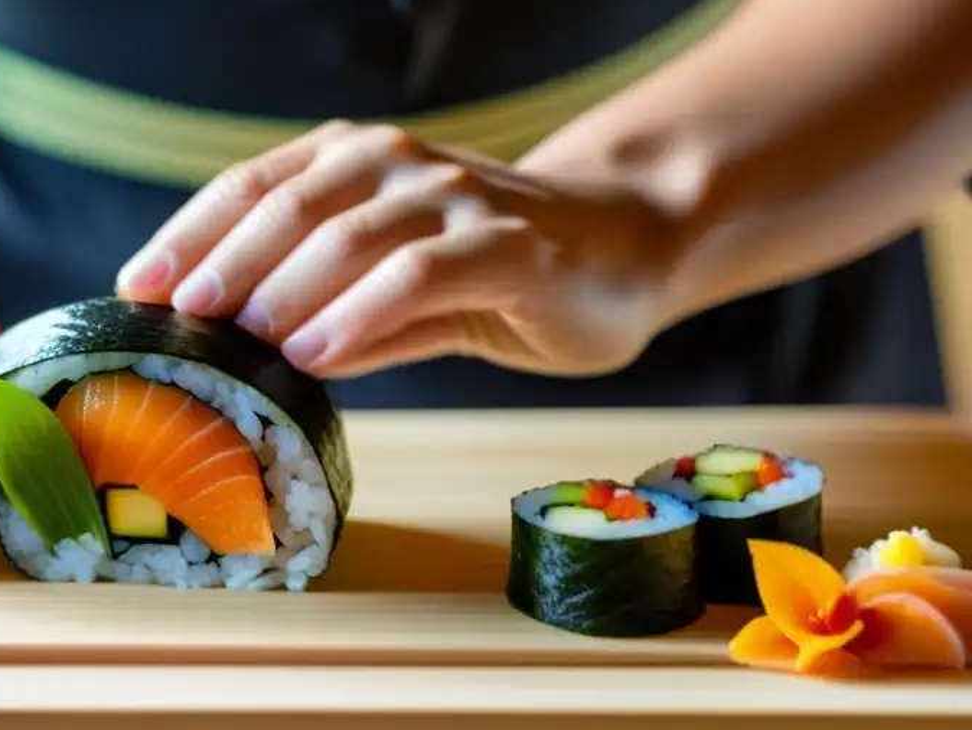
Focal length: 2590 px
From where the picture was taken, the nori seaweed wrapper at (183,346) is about 76.7 cm away.
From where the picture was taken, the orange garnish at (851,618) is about 73.7 cm away.
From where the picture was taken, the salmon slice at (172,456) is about 77.6 cm away.
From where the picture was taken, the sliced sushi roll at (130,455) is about 77.7 cm away.
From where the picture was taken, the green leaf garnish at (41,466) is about 77.9 cm away.
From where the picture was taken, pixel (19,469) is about 77.8 cm away.
